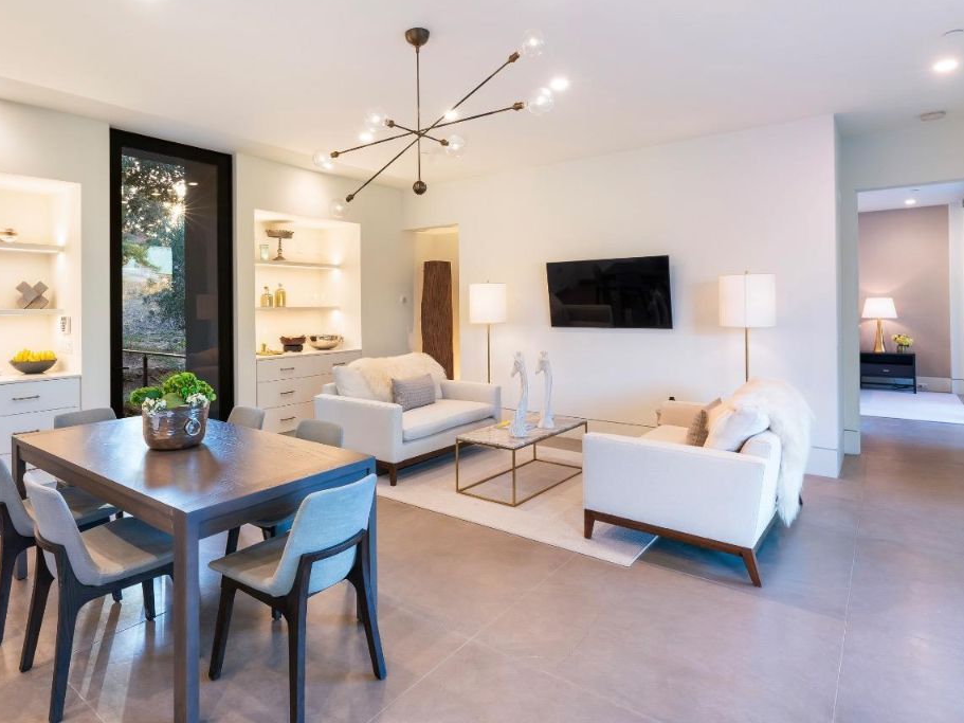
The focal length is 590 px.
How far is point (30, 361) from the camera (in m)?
4.383
